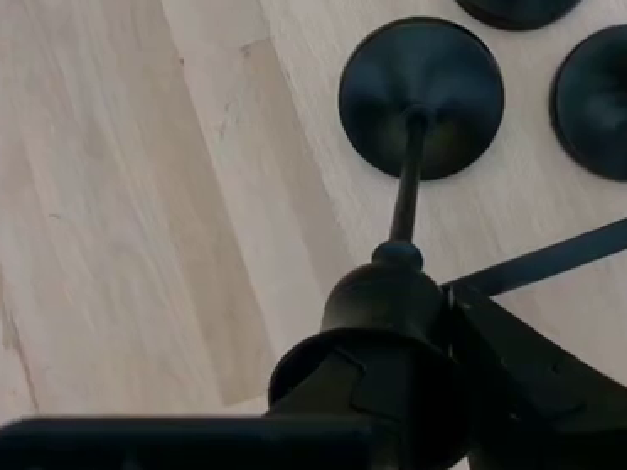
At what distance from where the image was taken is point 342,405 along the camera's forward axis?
0.061 metres

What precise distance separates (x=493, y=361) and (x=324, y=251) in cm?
32.8

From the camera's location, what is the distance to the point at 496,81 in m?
0.204

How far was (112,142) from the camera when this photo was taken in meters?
0.436

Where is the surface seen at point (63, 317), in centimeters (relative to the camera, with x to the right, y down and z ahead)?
(-18.9, 6.2, 44.1)

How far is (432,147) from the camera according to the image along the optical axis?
21.4 centimetres

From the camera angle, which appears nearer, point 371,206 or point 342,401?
point 342,401

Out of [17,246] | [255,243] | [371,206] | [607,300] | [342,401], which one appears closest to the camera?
[342,401]

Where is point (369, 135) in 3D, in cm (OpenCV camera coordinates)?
(2.4, -4.1, 22.4)

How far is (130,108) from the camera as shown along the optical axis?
1.423ft

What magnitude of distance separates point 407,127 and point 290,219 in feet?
0.678

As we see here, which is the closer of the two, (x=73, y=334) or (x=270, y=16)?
(x=270, y=16)

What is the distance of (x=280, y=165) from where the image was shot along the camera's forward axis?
0.408 metres

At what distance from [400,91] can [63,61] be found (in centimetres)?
34.2

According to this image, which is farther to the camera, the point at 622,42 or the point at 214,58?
the point at 214,58

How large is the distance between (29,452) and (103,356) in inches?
16.73

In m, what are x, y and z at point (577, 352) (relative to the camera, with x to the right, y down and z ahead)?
(0.181, 0.081, 0.359)

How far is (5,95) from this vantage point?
45.6 centimetres

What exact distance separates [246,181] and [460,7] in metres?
0.218

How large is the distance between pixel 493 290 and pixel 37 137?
0.388 metres

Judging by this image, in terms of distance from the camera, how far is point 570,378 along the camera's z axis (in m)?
0.065

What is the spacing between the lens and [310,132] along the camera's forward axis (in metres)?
0.254

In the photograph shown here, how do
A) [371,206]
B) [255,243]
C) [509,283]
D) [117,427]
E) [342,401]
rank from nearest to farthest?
[117,427]
[342,401]
[509,283]
[371,206]
[255,243]
